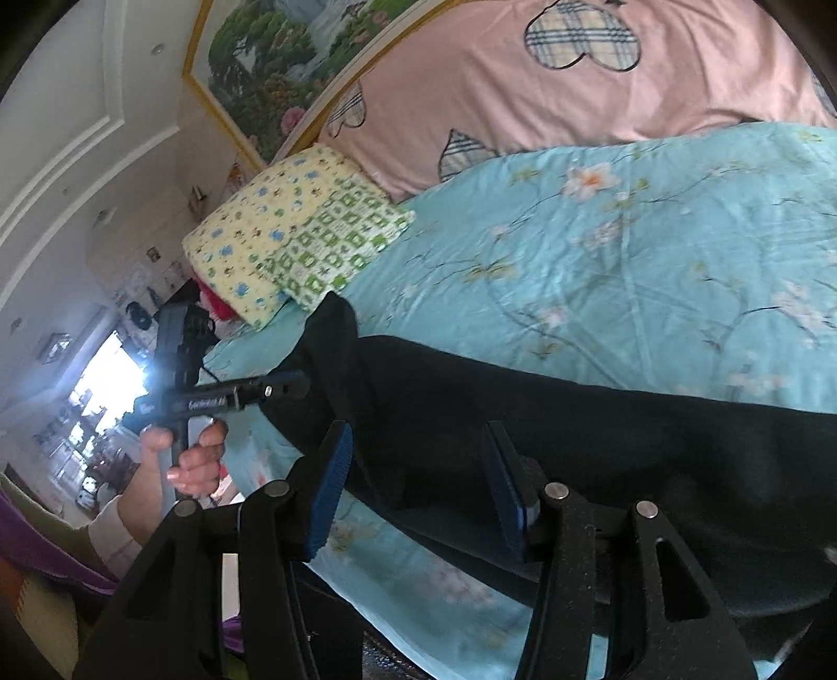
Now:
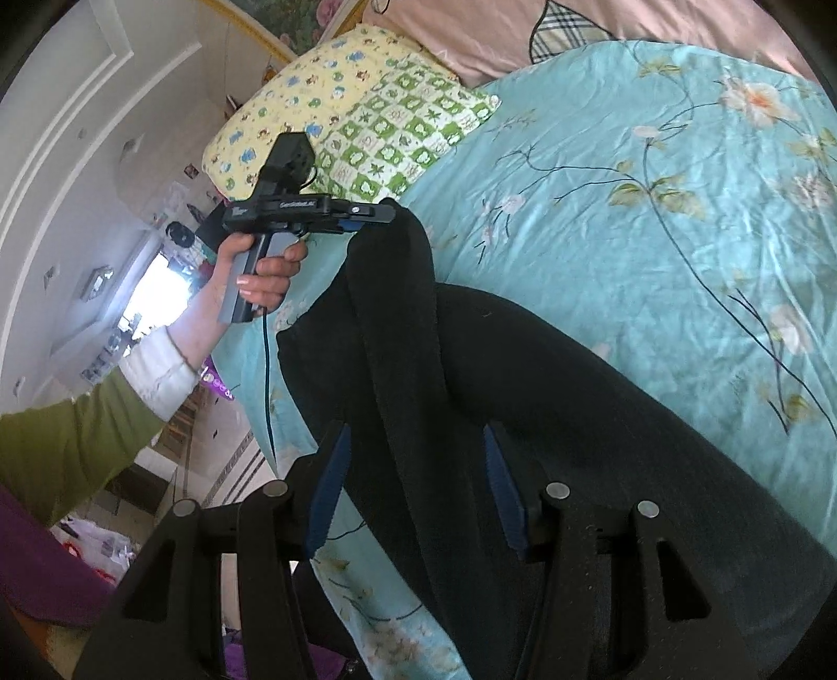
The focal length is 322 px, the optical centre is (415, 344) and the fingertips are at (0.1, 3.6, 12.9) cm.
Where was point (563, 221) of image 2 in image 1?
[435, 297]
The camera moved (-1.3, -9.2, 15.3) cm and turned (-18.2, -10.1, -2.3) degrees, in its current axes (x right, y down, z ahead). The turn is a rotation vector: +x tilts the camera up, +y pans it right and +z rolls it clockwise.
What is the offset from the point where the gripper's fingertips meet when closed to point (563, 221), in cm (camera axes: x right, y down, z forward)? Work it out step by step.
In image 1: (435, 297)
Lens distortion: too large to triangulate
Estimated depth ≈ 22.2 cm
Right of the camera ≈ 11.7 cm
Down from the camera ≈ -9.7 cm
Offset = (right, down, depth) - fingertips = (11.7, -9.7, 22.2) - (0.1, 3.6, 12.9) = (11.6, -13.3, 9.3) cm
Between the fingers? no
